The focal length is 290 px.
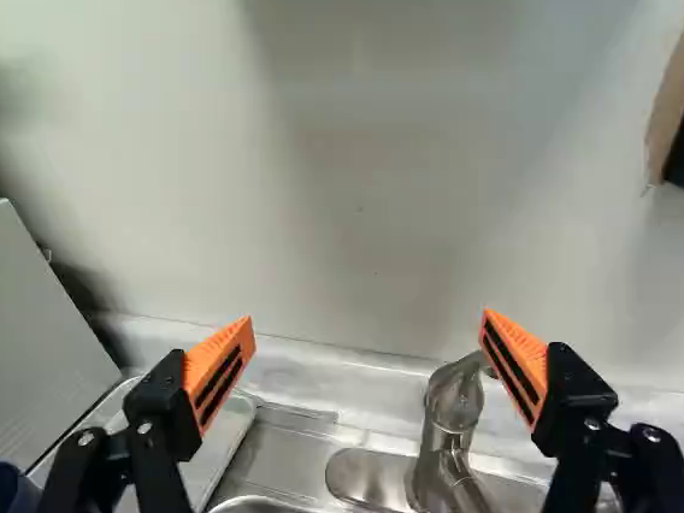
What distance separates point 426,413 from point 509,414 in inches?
6.77

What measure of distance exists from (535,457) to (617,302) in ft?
0.72

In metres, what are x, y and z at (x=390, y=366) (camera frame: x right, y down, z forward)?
(0.064, 0.144, 0.370)

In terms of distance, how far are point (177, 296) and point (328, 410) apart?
276 mm

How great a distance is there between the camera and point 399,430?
1.258 ft

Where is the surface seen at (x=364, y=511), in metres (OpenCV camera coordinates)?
(0.025, 0.283, 0.314)

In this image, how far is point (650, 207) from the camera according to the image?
0.22m

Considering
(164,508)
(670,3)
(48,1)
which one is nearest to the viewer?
(164,508)

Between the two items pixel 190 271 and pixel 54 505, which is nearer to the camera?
pixel 54 505

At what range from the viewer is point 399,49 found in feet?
0.71

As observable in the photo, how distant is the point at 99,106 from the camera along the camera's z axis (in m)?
0.32

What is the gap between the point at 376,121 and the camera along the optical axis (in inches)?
9.68

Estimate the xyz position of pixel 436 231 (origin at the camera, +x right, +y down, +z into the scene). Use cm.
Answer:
(9.5, -2.4, 28.0)

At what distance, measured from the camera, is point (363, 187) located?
0.914 ft

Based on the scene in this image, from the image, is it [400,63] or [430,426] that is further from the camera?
[430,426]

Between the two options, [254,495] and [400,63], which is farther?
[254,495]

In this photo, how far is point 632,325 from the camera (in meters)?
0.27

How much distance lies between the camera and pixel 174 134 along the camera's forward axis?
30.8 centimetres

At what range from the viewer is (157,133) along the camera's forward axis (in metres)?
0.31

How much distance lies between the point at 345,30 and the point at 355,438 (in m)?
0.45

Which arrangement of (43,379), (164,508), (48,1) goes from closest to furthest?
(164,508) < (48,1) < (43,379)

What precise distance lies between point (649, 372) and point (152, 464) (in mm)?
458

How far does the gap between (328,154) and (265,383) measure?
1.139ft
